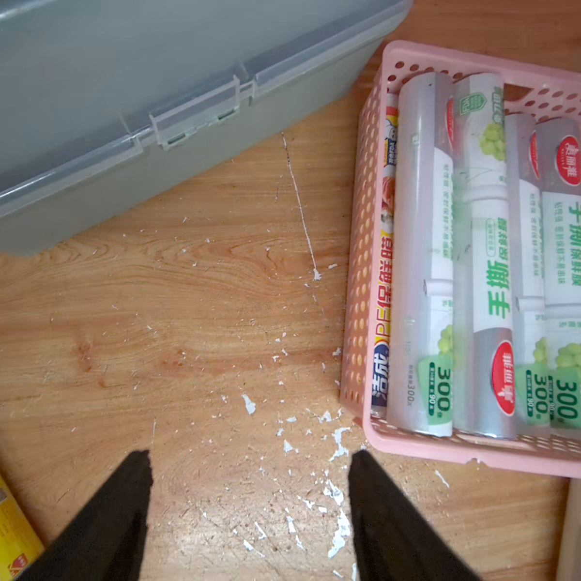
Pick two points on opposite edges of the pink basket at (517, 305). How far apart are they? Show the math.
True size ≈ 34.0 cm
Edges: (507, 468), (534, 65)
Size in the image = √((534 − 507)² + (468 − 65)²) = 404 px
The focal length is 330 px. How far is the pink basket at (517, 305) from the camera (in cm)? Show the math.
Distance = focal length × true size / size in the image = 330 × 34.0 / 404 = 27.8 cm
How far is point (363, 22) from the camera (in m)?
0.268
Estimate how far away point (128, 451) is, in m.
0.305
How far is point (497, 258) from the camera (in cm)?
27.6
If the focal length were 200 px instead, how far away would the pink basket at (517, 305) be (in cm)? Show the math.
Distance = focal length × true size / size in the image = 200 × 34.0 / 404 = 16.8 cm
